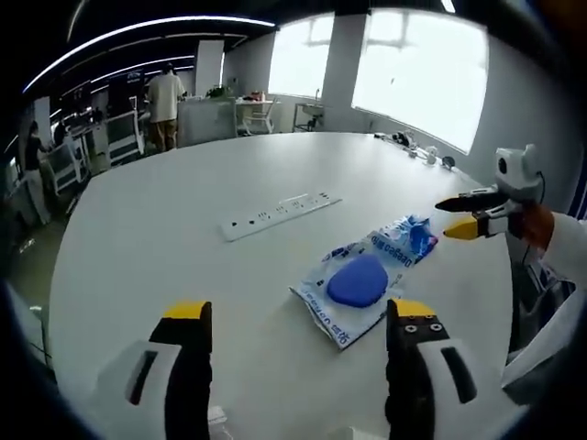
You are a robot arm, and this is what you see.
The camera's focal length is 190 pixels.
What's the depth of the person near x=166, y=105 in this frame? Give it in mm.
Maybe 1603 mm.
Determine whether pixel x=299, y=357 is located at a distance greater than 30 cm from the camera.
no
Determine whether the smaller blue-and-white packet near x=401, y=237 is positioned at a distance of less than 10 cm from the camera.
no
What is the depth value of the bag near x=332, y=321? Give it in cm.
Depth: 21.4 cm.
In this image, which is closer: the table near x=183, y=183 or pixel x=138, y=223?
Pixel x=138, y=223, by the look of it.
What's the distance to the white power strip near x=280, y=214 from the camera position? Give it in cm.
That's 38.8 cm.
